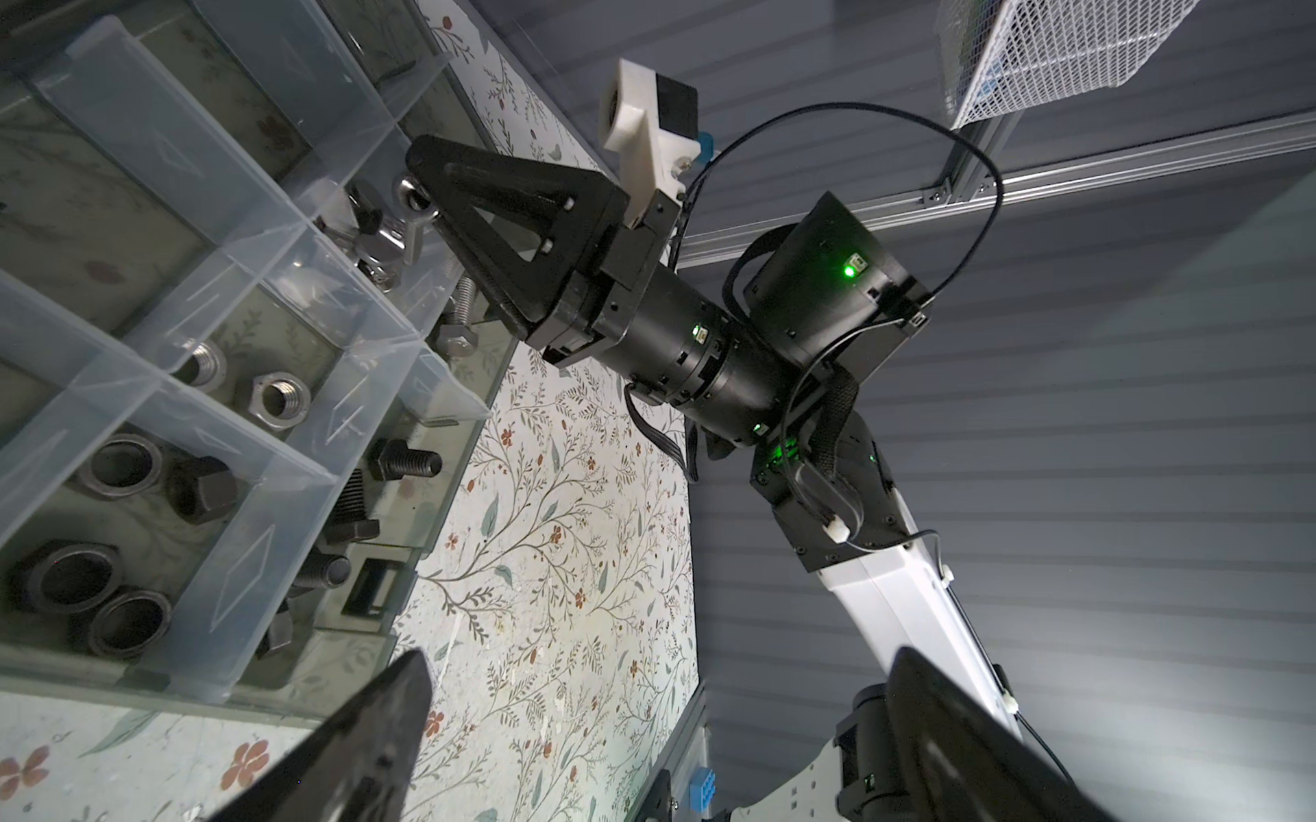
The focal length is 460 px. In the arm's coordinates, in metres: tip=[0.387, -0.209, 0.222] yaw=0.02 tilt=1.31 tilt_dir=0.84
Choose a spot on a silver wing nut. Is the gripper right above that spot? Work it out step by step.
Silver wing nut: pixel (413, 196)
Spot straight below the gripper: (138, 640)
Offset right in the picture ~ 0.017 m
Offset up in the picture ~ 0.167 m
Picture right, in the arm's axes = (cos(yaw), sin(yaw)) = (cos(0.02), sin(0.02)) = (1.000, 0.020)
Picture up, in the arm's axes = (-sin(yaw), cos(yaw)) = (-0.020, 1.000)
Move = offset right * picture right + offset up * picture up = 0.017 * (1.000, 0.020) + 0.167 * (-0.020, 1.000) = (0.014, 0.167) m
Goal = tip + move = (0.387, -0.209) + (0.014, 0.167) = (0.401, -0.042) m
Distance to move = sqrt(0.014**2 + 0.167**2) = 0.168 m
Lined up (within 0.02 m)? 0.168 >= 0.02, so no
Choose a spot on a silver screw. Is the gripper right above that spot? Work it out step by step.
Silver screw: pixel (460, 320)
Spot straight below the gripper: (138, 640)
Offset right in the picture ~ 0.109 m
Offset up in the picture ~ 0.169 m
Picture right, in the arm's axes = (cos(yaw), sin(yaw)) = (cos(0.02), sin(0.02)) = (1.000, 0.020)
Picture up, in the arm's axes = (-sin(yaw), cos(yaw)) = (-0.020, 1.000)
Move = offset right * picture right + offset up * picture up = 0.109 * (1.000, 0.020) + 0.169 * (-0.020, 1.000) = (0.106, 0.171) m
Goal = tip + move = (0.387, -0.209) + (0.106, 0.171) = (0.493, -0.038) m
Distance to move = sqrt(0.106**2 + 0.171**2) = 0.201 m
Lined up (within 0.02 m)? 0.201 >= 0.02, so no
